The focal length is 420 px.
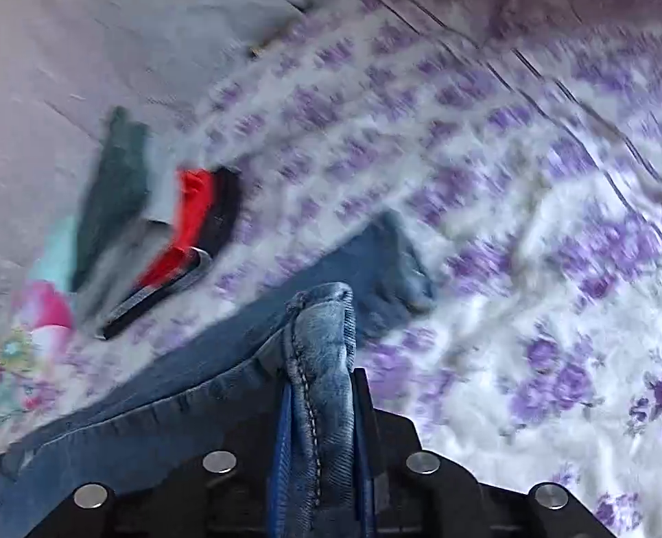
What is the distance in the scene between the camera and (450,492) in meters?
0.066

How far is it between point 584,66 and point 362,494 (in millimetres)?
401

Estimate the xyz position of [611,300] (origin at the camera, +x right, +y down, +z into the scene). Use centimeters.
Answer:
(14.0, 1.5, 17.8)

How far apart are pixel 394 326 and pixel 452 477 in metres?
0.185

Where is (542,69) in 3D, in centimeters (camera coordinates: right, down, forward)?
(20.4, -19.2, 33.8)

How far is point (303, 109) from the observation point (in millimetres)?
544

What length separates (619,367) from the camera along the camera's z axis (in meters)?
0.155

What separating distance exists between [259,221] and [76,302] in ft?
0.973

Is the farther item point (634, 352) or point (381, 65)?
point (381, 65)

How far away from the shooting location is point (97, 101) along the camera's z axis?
0.658 m

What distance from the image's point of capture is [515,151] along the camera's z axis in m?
0.296

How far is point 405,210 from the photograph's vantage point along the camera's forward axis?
33.4 centimetres

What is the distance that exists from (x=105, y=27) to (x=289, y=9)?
0.319m

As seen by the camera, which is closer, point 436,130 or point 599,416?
point 599,416

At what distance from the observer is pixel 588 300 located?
186 millimetres

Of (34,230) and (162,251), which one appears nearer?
(162,251)

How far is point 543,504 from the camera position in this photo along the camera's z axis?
2.40 inches

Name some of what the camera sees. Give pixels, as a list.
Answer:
- jeans (182, 391)
